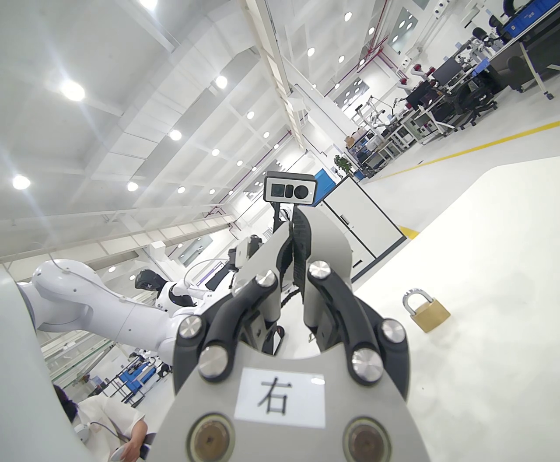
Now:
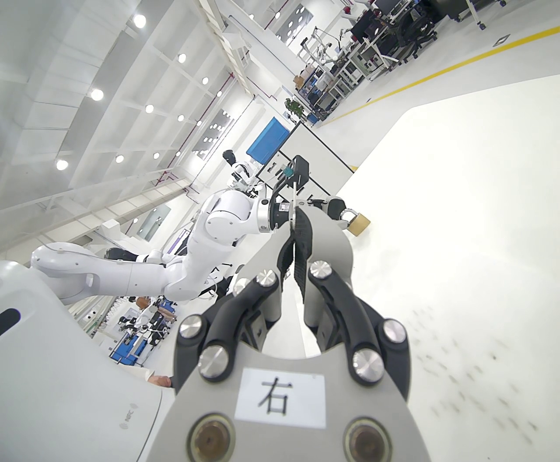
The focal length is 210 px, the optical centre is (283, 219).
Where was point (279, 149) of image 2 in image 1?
[323, 199]
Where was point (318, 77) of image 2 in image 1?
[369, 138]
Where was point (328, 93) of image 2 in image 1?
[378, 154]
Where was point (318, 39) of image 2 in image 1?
[373, 106]
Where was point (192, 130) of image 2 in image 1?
[247, 174]
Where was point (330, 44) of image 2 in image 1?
[383, 111]
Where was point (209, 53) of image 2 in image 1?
[274, 112]
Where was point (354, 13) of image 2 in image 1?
[409, 84]
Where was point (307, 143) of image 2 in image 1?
[353, 197]
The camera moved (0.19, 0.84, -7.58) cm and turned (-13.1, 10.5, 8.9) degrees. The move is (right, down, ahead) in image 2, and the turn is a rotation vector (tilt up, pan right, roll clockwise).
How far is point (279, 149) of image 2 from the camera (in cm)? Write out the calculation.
In image 1: (323, 199)
Lens distortion: small
Corrected for the turn = (323, 199) rotated by (13.1, -10.5, -8.9) degrees = (278, 146)
Shift in y = 146 - 149 = -3 px, too small to triangulate
Depth ≈ 225.0 cm
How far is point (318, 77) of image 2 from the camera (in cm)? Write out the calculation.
In image 1: (369, 138)
Lens distortion: small
Corrected for the turn = (369, 138) rotated by (13.1, -10.5, -8.9) degrees = (317, 72)
Shift in y = 72 - 77 = -5 px, too small to triangulate
Depth ≈ 553.8 cm
